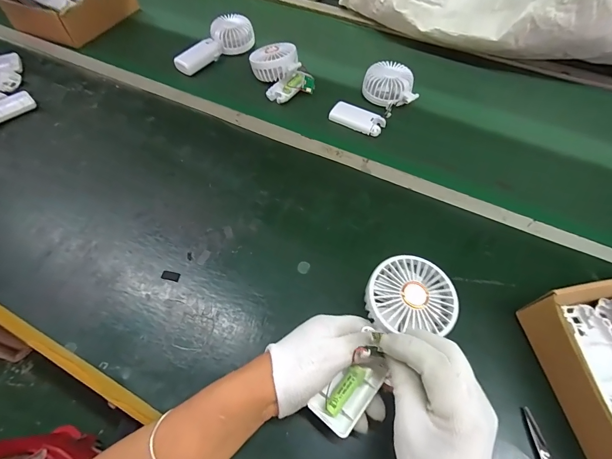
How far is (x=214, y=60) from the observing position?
66.8 centimetres

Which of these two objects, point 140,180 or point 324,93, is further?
point 324,93

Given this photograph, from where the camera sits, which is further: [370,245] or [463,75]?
[463,75]

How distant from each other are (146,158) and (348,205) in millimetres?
323

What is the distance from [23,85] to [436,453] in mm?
833

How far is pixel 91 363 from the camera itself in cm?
36.6

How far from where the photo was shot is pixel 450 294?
1.105 ft

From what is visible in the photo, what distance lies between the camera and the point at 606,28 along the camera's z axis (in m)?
0.573

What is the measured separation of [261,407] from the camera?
0.286 m

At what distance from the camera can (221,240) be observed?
444 millimetres

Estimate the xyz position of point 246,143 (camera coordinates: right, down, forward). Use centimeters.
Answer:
(-9.5, -13.7, 53.0)

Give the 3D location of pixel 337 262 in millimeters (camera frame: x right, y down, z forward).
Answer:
(41, 43, 427)

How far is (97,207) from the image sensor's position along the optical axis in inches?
18.40

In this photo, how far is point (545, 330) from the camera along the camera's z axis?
33.6cm

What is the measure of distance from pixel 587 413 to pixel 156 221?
52.1cm

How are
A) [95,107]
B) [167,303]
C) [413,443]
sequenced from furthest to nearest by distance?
[95,107] → [167,303] → [413,443]

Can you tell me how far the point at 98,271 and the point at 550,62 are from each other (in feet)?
2.921

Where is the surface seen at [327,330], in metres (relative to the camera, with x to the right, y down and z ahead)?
(0.020, 0.095, 0.312)

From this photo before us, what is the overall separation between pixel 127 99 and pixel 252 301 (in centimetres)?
43.7

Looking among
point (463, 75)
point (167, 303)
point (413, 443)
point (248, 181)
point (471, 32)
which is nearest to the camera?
point (413, 443)

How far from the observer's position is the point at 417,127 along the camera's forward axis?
0.609 metres

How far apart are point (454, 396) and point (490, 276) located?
8.88 inches

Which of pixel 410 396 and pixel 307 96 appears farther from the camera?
pixel 307 96
